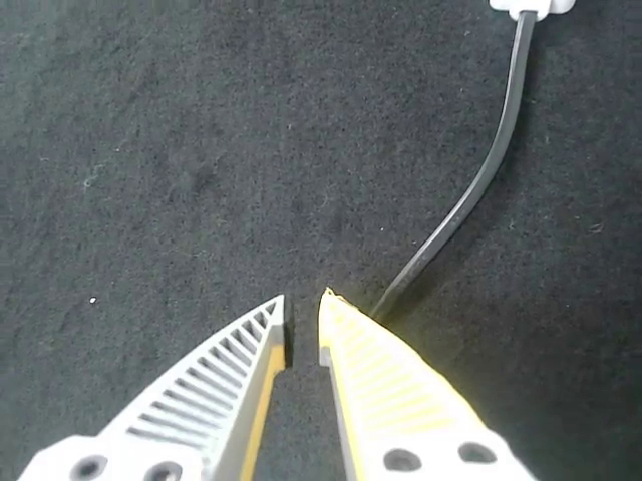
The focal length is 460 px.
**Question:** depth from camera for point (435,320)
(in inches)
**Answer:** 5.8

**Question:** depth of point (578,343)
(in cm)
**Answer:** 13.5

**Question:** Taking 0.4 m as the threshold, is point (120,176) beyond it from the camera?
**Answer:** no

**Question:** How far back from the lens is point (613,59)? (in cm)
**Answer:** 15.2

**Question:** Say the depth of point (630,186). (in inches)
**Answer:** 5.6

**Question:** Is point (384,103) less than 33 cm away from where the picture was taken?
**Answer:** yes

